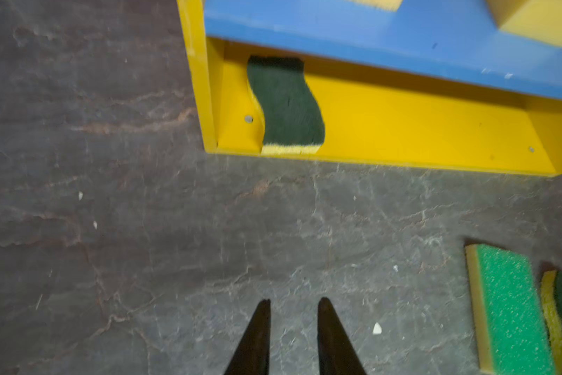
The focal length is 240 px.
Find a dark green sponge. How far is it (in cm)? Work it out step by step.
Position in the image: (293, 116)
Opposite edges: (277, 57), (295, 153)
Apparent size = √((295 − 277)² + (153 − 57)²) = 98 px
Actual size ≈ 11.1 cm
Distance = focal length × actual size / apparent size = 240 × 11.1 / 98 = 27.2 cm
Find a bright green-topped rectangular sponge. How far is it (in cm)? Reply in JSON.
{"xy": [512, 341], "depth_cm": 23.0}
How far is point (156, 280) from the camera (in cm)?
19.7
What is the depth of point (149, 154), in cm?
23.5
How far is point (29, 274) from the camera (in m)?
0.179
